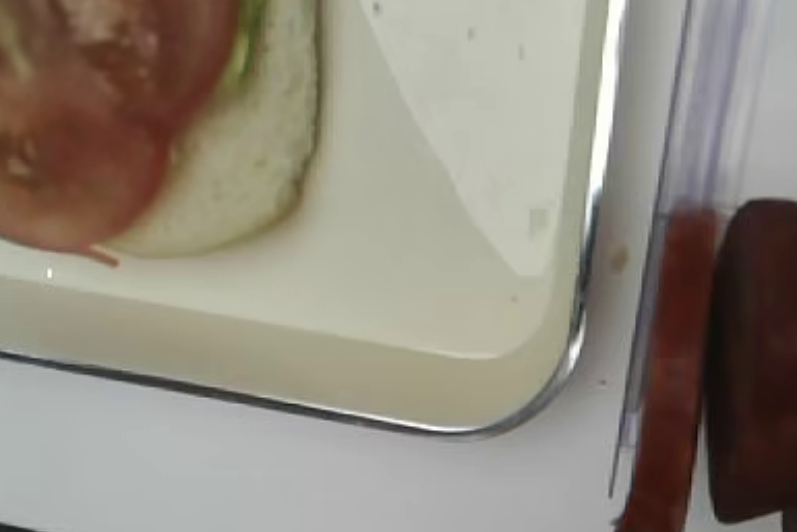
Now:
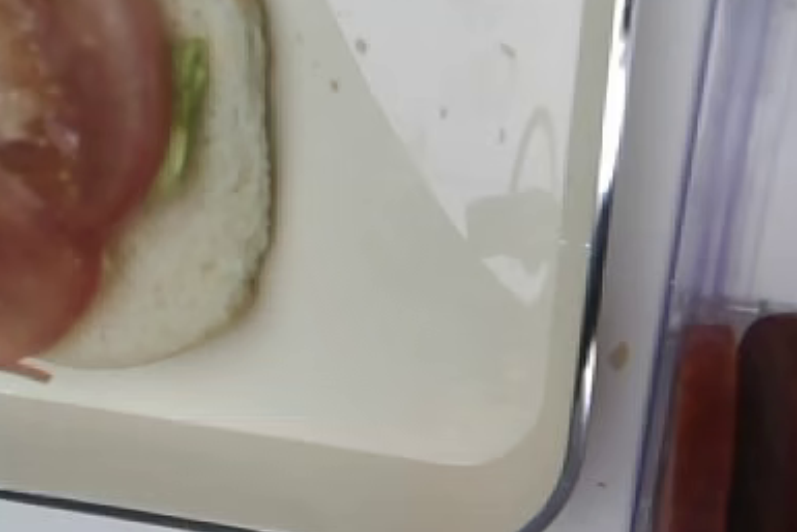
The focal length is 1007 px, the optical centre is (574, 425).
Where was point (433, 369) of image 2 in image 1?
[454, 269]
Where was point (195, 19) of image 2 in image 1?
out of view
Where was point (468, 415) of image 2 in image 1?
[484, 312]
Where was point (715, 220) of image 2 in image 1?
[707, 134]
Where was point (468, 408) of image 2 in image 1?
[484, 306]
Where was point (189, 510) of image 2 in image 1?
[234, 384]
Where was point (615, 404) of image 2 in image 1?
[615, 305]
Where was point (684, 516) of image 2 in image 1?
[663, 349]
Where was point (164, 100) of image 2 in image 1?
[231, 8]
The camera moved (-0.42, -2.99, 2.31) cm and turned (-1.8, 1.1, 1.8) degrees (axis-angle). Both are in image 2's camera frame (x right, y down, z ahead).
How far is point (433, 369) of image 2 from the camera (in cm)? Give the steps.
In image 1: (454, 269)
Lens distortion: small
Corrected for the turn = (454, 269) rotated by (1.8, -1.1, -1.8) degrees = (428, 240)
Disparity in y = 240 - 369 = -129 px
Pixels from centre = 240 - 425 = -185 px
Depth = (focal length * move down - pixels from centre * move ahead) / disparity = (1007 * (-2.99) - (-185) * 2.31) / (-129) = (-3010.93 - (-427.35)) / (-129) = -2583.58 / (-129) = 20.0 cm
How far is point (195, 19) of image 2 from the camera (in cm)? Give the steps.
In image 1: out of view, so can't triangulate
Depth: about 16.6 cm
